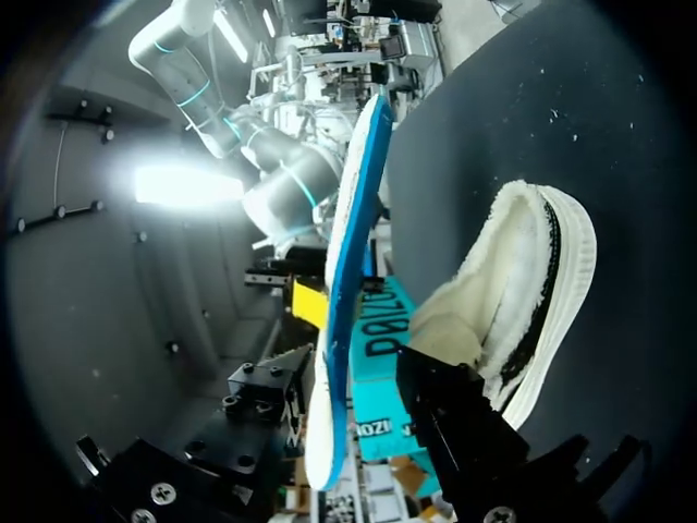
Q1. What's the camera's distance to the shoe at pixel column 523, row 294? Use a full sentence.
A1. The estimated depth of the shoe at pixel column 523, row 294 from the camera is 5.9 in.

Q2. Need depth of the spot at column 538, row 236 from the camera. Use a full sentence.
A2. The spot at column 538, row 236 sits 3.7 in from the camera.

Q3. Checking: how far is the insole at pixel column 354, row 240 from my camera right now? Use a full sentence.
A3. The z-distance from the camera to the insole at pixel column 354, row 240 is 3.4 in.

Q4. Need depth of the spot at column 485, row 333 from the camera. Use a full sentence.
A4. The camera sees the spot at column 485, row 333 at a depth of 7.6 in.

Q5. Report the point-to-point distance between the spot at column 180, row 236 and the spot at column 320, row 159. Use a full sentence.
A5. The real-world distance between the spot at column 180, row 236 and the spot at column 320, row 159 is approximately 118.0 in.

